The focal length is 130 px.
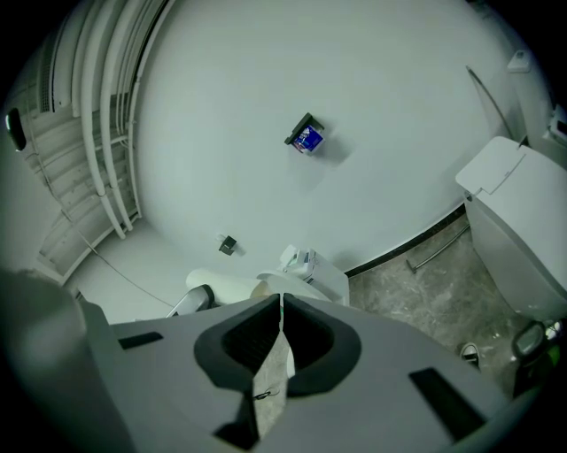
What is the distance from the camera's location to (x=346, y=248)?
0.935 meters

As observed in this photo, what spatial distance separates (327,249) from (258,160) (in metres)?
0.787

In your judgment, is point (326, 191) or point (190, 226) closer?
point (326, 191)

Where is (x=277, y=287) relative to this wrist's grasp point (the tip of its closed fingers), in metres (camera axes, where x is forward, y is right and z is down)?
(0.565, -0.026, 0.265)

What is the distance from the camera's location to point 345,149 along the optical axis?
0.572 meters

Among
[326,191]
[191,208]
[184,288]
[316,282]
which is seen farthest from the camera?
[184,288]

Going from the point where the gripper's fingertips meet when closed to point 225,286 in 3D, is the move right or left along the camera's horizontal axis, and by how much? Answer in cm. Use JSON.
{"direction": "left", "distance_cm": 5.7}

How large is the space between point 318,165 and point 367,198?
339 millimetres

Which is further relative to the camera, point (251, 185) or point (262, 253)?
point (262, 253)

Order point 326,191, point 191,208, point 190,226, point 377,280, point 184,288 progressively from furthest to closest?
point 184,288 → point 190,226 → point 191,208 → point 377,280 → point 326,191

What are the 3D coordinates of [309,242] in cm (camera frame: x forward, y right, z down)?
(99.4, 19.3, 11.9)

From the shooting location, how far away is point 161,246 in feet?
5.232

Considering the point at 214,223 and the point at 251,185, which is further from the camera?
the point at 214,223

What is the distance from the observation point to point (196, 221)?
120.2cm

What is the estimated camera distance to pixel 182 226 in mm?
1337

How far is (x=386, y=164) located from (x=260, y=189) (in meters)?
0.732

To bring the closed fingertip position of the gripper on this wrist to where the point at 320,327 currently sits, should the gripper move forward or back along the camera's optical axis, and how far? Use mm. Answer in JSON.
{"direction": "back", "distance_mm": 41}

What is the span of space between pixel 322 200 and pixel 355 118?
465mm

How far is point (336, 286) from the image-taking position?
634mm

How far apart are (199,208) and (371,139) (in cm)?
132.4

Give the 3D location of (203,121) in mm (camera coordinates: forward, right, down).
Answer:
(622, -495, -650)

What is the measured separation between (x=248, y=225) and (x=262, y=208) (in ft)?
0.722

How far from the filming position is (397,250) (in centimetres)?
81.2

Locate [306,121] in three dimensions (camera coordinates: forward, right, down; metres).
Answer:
(0.480, 0.098, -0.450)

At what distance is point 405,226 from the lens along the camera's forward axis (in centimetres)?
70.3

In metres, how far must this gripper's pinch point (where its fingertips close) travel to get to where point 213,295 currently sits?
0.076

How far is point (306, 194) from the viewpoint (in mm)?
773
